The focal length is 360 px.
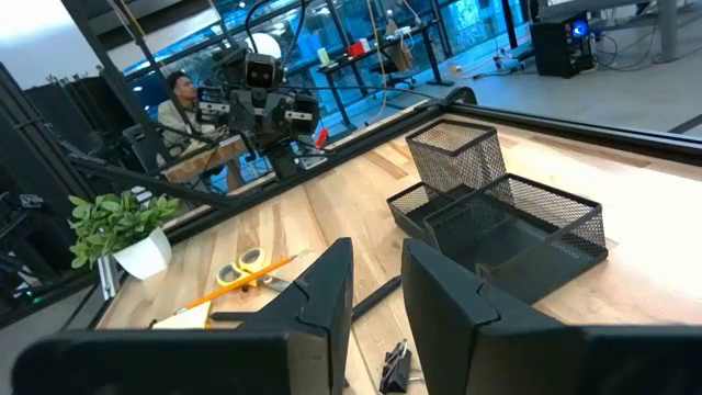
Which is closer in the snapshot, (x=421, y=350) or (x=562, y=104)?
(x=421, y=350)

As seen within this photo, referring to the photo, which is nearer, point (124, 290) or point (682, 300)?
point (682, 300)

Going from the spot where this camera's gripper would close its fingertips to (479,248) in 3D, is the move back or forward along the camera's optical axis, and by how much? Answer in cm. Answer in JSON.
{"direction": "forward", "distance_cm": 24.3}

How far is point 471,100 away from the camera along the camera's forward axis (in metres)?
0.752

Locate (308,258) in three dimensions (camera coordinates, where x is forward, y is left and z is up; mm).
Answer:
(468, 53, -79)

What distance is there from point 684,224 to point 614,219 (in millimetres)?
46

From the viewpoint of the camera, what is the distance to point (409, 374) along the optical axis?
0.867ft

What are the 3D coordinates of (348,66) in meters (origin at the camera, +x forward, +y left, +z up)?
(3.151, 0.007, 1.162)

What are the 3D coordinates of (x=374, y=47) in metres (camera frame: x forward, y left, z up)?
(3.154, -0.227, 1.330)

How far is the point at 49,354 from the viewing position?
0.115 feet

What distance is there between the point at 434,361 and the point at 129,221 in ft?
1.972

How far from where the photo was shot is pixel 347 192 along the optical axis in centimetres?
61.4

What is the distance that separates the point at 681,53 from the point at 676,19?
228mm

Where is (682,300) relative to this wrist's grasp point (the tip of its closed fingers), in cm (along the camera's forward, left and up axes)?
(12.3, -20.9, -4.9)

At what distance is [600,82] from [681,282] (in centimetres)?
283.9

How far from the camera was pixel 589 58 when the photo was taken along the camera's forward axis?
271.8 cm

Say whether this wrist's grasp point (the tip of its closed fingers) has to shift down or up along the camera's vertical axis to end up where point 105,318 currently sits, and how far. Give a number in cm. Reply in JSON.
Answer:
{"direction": "down", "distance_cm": 16.9}

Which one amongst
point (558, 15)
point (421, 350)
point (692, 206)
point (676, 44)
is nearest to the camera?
point (421, 350)

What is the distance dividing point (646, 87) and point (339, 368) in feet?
9.353

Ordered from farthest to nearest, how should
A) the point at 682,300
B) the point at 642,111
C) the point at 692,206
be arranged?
the point at 642,111 > the point at 692,206 > the point at 682,300

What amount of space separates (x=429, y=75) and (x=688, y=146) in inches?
133.83

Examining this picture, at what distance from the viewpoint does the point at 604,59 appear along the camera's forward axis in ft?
9.130

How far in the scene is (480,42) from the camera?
3593mm

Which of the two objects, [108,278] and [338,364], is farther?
[108,278]

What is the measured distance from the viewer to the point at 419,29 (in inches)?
128.30

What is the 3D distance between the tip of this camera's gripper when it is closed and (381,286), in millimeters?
259

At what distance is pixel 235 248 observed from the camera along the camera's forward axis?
1.945 ft
